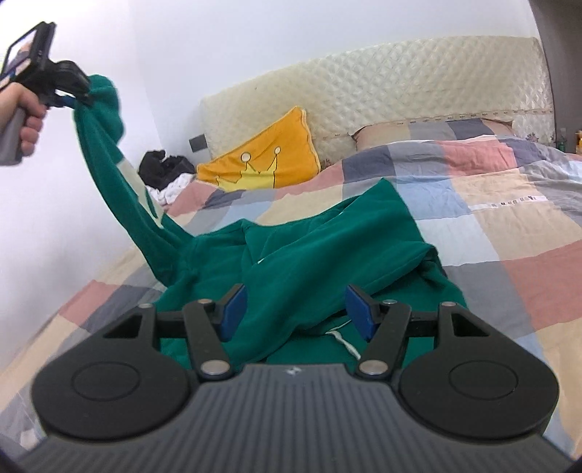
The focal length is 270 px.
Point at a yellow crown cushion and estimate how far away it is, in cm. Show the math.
Location: (269, 156)
Edges: (224, 190), (312, 137)
Apparent size = √((312 - 224)² + (190 - 137)²) = 103 px
Actual size ≈ 43.2 cm
Distance from the camera = focal length × actual size / apparent size = 270 × 43.2 / 103 = 113.2 cm
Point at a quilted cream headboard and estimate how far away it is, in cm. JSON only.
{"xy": [382, 83], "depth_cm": 98.6}
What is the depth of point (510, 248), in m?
0.371
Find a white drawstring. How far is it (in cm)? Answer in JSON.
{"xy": [341, 340], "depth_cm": 29.1}
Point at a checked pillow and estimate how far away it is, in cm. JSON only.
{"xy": [437, 127], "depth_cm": 88.9}
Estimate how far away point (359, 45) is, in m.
0.993
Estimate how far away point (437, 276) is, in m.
0.326
